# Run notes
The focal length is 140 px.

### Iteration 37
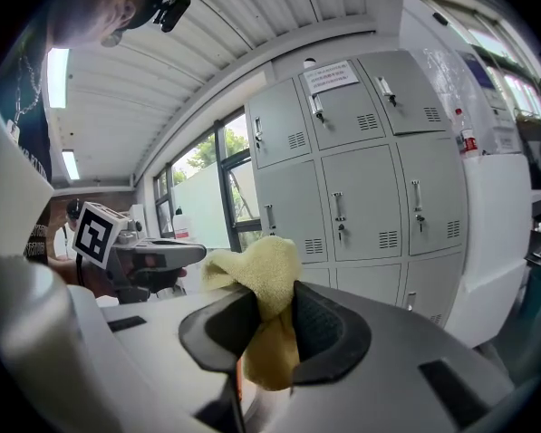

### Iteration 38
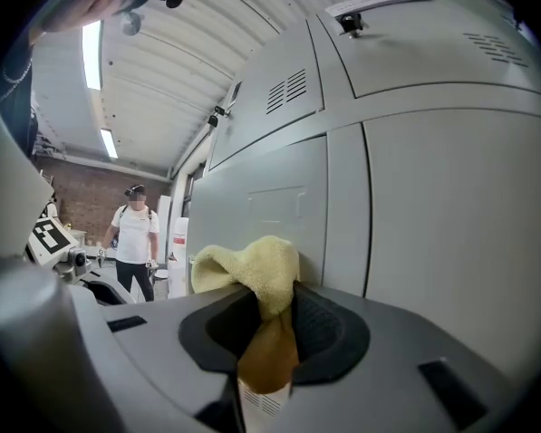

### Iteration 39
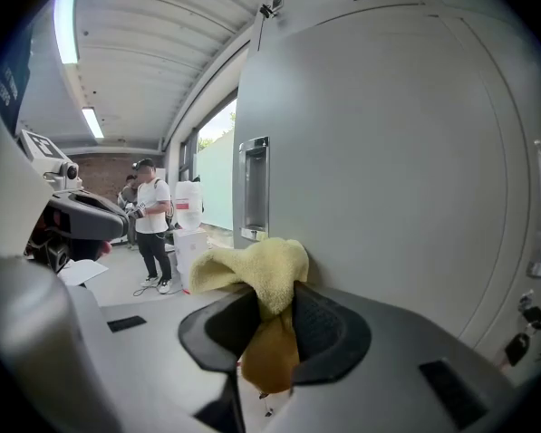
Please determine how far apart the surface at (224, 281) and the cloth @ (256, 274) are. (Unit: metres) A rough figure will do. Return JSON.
{"result_m": 0.03}
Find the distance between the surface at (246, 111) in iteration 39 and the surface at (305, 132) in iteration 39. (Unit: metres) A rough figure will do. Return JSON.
{"result_m": 0.09}
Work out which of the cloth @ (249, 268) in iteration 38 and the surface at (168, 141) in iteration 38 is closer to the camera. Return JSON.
{"result": "cloth @ (249, 268) in iteration 38"}
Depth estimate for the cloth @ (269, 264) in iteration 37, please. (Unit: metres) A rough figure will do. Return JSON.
{"result_m": 0.09}
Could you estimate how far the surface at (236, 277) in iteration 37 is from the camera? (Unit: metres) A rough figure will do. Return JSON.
{"result_m": 0.09}
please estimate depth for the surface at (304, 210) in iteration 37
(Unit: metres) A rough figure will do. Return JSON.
{"result_m": 0.55}
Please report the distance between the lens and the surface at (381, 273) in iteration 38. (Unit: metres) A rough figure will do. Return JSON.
{"result_m": 0.07}
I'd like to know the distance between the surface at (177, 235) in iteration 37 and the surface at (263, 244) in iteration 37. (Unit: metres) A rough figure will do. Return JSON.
{"result_m": 1.77}
